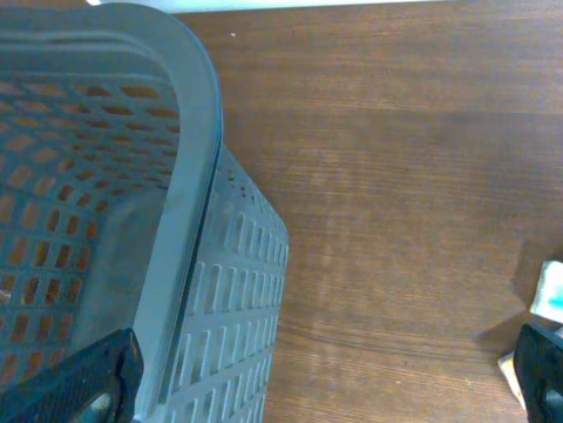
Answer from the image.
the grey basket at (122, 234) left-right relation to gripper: left
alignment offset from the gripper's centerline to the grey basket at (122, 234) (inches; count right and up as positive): (-10, -6)
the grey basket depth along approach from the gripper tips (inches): 13
